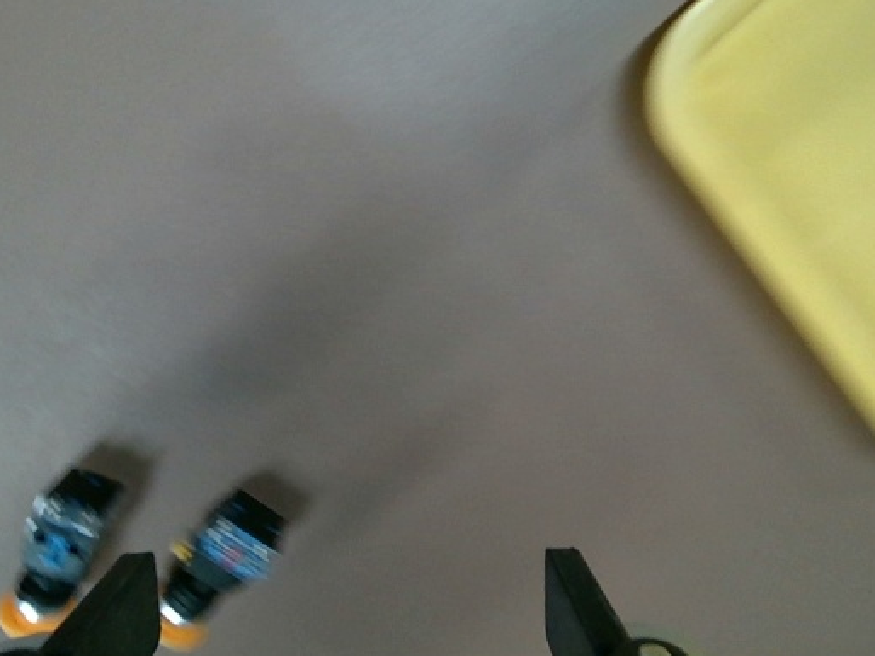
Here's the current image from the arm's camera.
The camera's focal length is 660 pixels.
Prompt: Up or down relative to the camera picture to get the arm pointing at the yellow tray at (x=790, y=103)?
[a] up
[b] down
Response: [a] up

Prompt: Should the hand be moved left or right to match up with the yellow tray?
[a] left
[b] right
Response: [b] right

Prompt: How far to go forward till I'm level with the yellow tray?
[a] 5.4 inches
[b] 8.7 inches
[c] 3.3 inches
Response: [a] 5.4 inches

